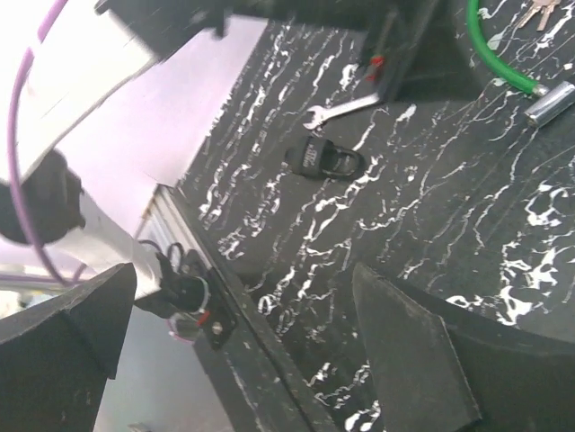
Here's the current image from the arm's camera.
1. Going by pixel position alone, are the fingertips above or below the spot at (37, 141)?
Below.
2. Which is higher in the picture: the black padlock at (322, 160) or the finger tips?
The black padlock at (322, 160).
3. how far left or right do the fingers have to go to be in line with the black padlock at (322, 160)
10.5 centimeters to the right.
